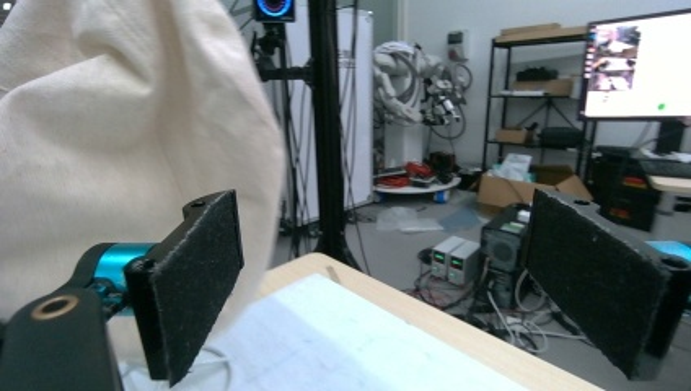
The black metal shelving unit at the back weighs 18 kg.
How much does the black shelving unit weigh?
The black shelving unit weighs 18 kg.

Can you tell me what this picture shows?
A robot gripper's two black jaws reach over a light wooden table beside a hanging cream cloth, in a cluttered lab with a white robot, metal shelves, electronic equipment and a monitor in the background.

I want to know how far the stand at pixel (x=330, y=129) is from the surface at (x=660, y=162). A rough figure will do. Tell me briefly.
Approximately 119 centimeters.

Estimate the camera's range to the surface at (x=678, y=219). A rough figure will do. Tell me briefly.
Looks like 141 centimeters.

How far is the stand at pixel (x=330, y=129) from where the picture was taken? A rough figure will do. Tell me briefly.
137 centimeters from the camera.

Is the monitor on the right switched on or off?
Switched on

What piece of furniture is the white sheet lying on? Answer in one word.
Table

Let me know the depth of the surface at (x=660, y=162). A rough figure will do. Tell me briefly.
I'd say 125 centimeters.

